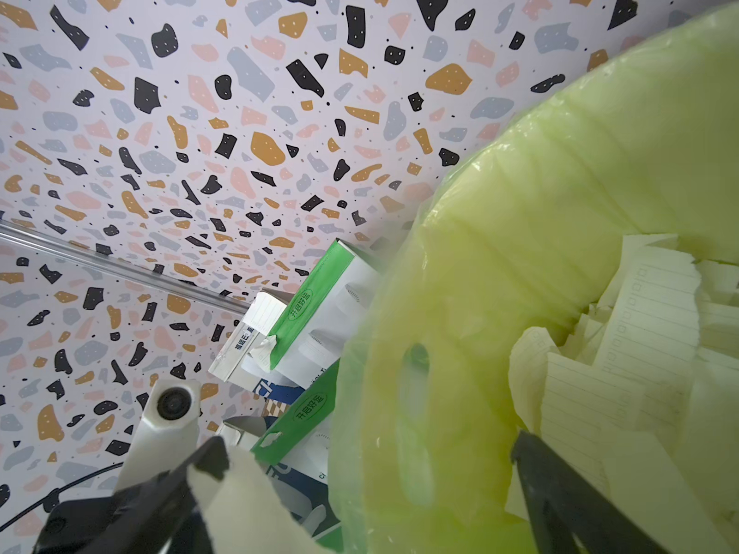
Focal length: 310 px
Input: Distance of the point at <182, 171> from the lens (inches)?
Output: It's roughly 24 inches from the lens.
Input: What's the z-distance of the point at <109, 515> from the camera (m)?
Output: I'd estimate 0.17 meters.
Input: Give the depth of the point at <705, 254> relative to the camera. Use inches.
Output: Somewhere near 8 inches.
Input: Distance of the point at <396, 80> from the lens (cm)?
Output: 45 centimeters or so.
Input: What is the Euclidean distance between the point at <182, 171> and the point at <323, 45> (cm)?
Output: It's about 36 centimeters.
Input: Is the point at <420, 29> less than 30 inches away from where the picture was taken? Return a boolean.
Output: True
